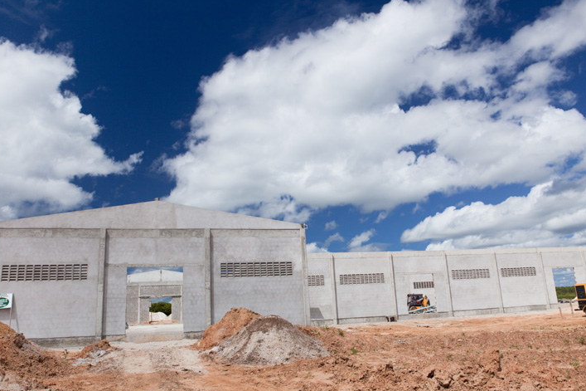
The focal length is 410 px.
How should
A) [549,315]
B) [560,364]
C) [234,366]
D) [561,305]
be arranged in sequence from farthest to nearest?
[561,305]
[549,315]
[234,366]
[560,364]

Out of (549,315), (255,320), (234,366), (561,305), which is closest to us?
(234,366)

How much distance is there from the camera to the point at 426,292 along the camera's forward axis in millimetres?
41825

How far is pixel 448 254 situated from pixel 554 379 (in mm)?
27166

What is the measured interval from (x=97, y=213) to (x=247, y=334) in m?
13.1

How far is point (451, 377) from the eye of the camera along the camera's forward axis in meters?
10.3

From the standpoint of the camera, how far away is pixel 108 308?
2294cm

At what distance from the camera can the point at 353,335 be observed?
21755mm

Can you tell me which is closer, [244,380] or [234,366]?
[244,380]

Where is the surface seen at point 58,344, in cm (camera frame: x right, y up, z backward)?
(-1263, -804, -2190)

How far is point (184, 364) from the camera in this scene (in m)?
15.8

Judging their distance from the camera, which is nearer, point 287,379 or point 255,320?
point 287,379

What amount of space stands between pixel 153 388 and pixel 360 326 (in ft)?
68.8

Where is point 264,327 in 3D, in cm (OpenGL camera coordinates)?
(-117, -543, -1691)

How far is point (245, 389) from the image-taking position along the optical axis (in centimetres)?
1138

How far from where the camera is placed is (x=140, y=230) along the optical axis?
2432 cm

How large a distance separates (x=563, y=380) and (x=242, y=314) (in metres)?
14.9

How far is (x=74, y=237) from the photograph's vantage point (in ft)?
76.7

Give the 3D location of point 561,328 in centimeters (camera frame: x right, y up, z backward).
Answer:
(1442, -715, -2247)

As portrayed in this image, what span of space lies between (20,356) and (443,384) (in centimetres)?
1436

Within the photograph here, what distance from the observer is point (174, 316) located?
43.8 meters

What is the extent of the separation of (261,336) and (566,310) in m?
31.4

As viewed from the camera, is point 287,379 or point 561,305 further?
point 561,305
